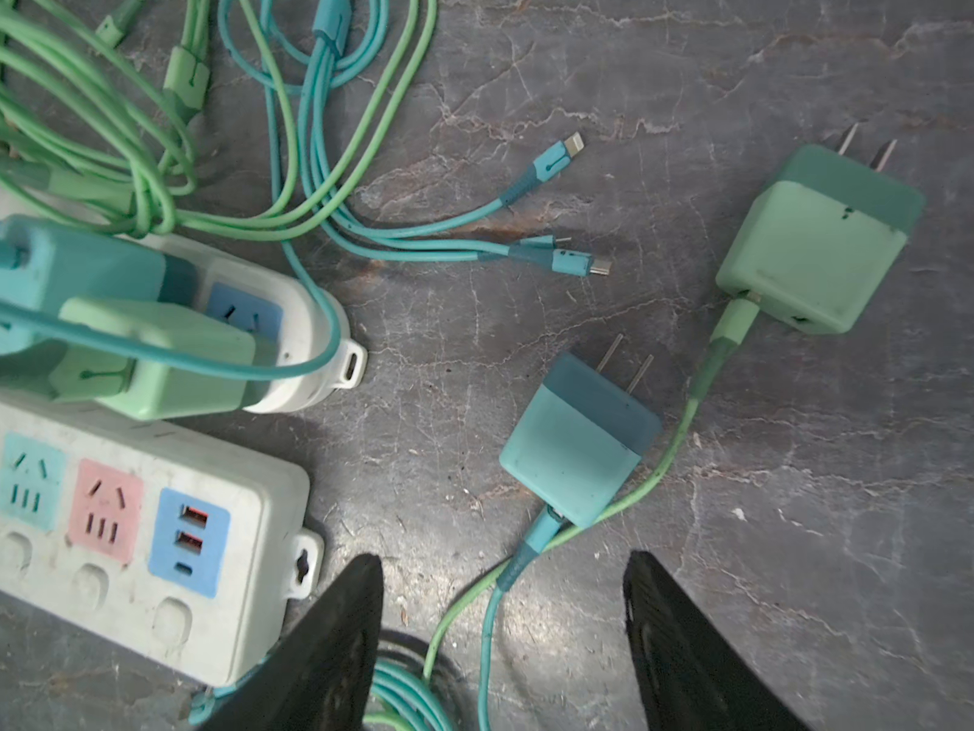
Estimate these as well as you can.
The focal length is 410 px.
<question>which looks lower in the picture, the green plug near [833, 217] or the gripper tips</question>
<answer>In the picture, the gripper tips appear lower than the green plug near [833, 217].</answer>
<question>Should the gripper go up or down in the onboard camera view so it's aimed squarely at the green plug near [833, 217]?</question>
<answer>Up.</answer>
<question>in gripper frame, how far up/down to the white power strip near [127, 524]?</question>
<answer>Move 48 millimetres down.</answer>
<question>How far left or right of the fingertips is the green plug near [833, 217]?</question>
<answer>104 millimetres to the right.</answer>
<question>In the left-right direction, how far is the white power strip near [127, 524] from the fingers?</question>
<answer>160 millimetres to the left.</answer>
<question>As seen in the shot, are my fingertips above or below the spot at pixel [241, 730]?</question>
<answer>The fingertips appear above the spot at pixel [241, 730] in the shot.</answer>
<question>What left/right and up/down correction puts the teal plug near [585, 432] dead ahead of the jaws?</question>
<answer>27 millimetres to the right and 1 millimetre up.</answer>
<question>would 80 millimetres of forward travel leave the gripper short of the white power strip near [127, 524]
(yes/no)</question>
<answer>No.</answer>
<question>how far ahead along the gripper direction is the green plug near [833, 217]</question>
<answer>Approximately 73 millimetres.</answer>
